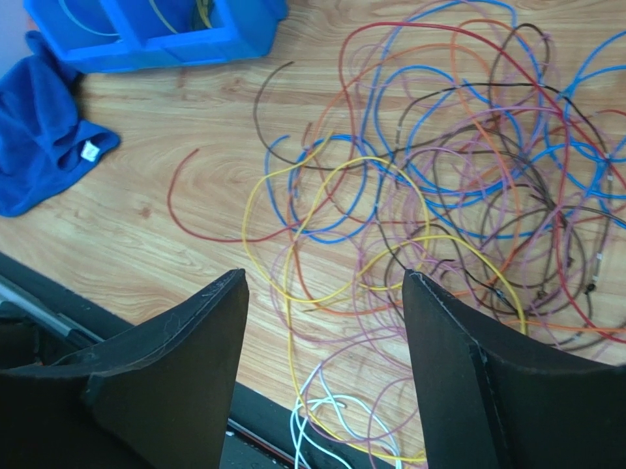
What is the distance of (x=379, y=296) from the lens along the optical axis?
32.0 centimetres

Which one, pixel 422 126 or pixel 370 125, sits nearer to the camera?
pixel 422 126

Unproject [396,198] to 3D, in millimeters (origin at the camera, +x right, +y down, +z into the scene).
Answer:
(67, -28, 332)

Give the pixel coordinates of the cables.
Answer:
(491, 186)

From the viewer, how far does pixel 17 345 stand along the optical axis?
0.47 m

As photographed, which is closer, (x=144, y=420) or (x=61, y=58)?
(x=144, y=420)

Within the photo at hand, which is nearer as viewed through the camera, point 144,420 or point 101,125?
point 144,420

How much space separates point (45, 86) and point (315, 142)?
41.8 cm

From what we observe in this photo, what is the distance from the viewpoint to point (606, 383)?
0.04 m

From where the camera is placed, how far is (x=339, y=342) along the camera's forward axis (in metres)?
0.33

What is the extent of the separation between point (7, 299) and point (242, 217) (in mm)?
397

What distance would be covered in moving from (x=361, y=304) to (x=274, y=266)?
3.54 inches

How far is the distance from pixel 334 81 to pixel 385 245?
0.17 meters

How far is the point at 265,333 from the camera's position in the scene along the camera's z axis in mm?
363

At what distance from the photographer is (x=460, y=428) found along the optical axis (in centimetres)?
8.2

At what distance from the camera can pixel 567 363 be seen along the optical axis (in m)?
0.07

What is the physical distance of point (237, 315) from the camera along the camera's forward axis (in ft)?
0.43

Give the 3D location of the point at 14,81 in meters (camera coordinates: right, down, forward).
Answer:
(-0.399, -0.205, 0.568)
